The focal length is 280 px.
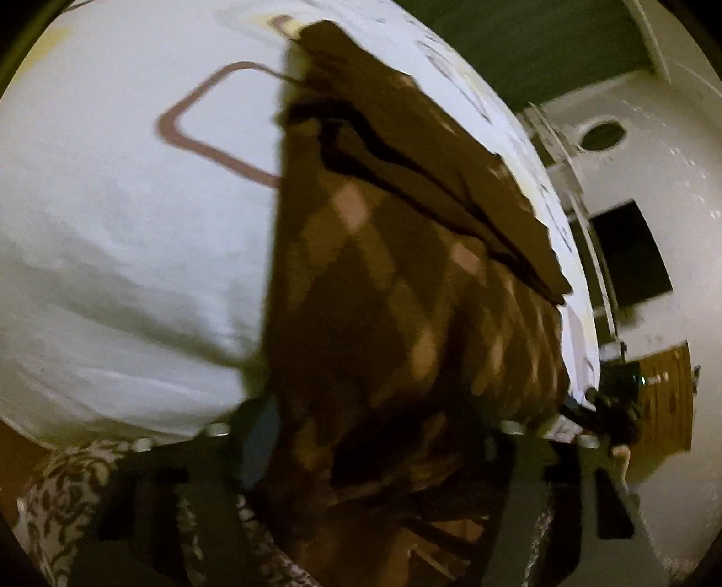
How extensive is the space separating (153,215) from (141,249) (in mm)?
13

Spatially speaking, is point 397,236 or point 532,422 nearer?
point 397,236

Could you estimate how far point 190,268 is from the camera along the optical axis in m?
0.08

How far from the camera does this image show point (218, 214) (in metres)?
0.09

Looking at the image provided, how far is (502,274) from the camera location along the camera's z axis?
214 millimetres

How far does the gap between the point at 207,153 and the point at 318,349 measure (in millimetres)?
95

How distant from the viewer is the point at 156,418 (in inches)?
2.67

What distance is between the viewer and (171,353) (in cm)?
7.6

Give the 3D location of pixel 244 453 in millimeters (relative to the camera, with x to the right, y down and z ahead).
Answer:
(-33, 44, 65)

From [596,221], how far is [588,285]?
56.0 cm

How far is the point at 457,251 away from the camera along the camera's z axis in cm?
16.9

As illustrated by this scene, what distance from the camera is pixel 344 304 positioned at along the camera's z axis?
0.363ft

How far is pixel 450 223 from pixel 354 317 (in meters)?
0.10

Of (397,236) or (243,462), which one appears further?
(397,236)

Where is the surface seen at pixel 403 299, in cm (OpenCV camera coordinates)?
(2.0, 0.3, 12.9)

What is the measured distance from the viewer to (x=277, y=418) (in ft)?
0.30

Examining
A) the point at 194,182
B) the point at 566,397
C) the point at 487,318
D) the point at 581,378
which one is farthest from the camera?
the point at 581,378

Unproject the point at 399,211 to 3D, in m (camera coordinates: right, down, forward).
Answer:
(0.021, -0.044, 0.147)

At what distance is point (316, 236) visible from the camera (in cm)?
11.0

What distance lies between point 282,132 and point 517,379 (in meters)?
0.23

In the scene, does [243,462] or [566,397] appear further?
[566,397]

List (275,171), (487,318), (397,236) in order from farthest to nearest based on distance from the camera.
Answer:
(487,318) > (397,236) > (275,171)

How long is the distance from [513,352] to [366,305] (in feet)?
0.46
